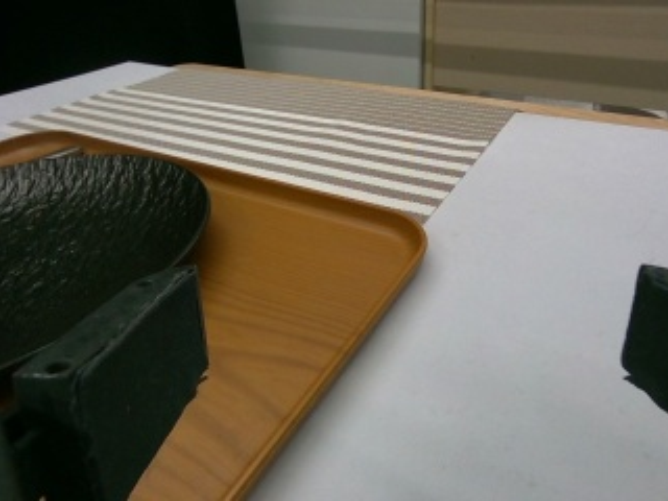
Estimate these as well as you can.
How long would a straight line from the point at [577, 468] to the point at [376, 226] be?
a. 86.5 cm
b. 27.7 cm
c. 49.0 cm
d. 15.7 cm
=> d. 15.7 cm
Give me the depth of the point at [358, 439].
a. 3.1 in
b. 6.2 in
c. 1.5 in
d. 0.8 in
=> b. 6.2 in
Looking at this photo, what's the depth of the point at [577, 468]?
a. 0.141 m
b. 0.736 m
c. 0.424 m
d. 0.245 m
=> a. 0.141 m
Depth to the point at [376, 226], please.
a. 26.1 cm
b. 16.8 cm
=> a. 26.1 cm
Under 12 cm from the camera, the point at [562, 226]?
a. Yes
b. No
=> b. No
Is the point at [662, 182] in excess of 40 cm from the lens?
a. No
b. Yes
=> a. No
